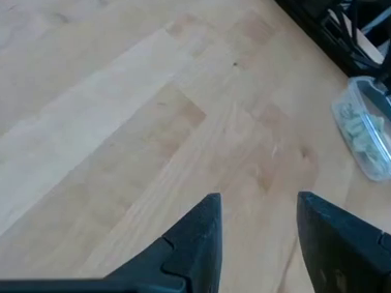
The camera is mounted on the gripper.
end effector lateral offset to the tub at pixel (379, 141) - Right 17.7 centimeters.
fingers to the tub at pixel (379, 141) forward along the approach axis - 29.2 centimeters.
